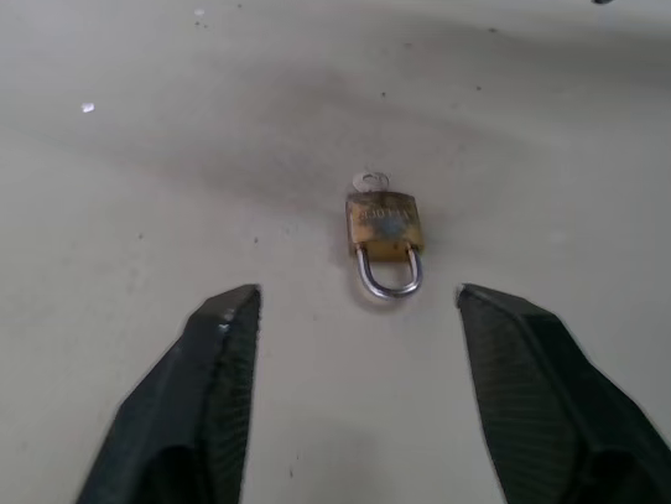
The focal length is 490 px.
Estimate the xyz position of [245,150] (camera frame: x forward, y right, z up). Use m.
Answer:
(0.188, -0.035, 0.039)

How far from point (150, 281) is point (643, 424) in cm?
12.7

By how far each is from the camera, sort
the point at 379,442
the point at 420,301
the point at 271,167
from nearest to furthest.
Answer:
the point at 379,442
the point at 420,301
the point at 271,167

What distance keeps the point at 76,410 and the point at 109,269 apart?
4.5 centimetres

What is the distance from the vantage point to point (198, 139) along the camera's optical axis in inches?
7.46

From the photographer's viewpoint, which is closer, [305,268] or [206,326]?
[206,326]

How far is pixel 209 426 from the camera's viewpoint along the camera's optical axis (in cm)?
6.2

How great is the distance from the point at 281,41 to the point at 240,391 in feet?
0.681

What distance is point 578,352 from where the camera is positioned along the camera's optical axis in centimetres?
7.2

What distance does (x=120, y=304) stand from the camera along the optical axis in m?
0.140

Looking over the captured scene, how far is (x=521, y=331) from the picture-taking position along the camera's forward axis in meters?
0.076

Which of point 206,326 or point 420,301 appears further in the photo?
point 420,301

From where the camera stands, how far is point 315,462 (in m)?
0.103

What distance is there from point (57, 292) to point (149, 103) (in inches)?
3.80

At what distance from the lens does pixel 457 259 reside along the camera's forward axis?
0.162 metres

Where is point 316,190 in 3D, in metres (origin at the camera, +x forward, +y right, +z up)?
(0.178, -0.007, 0.022)

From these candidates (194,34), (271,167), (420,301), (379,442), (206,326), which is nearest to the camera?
(206,326)

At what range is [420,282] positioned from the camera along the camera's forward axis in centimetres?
15.3

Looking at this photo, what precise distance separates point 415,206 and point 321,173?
0.126 feet

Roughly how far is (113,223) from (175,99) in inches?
2.83

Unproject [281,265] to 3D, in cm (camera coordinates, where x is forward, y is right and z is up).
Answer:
(15.5, -1.7, -0.4)

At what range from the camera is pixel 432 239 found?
0.548ft
